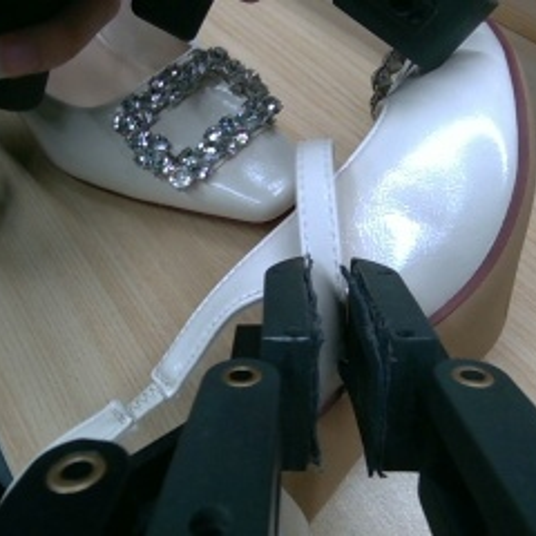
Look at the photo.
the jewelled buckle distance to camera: 17.4 centimetres
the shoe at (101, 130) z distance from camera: 17.9 centimetres
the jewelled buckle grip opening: 5.6 centimetres
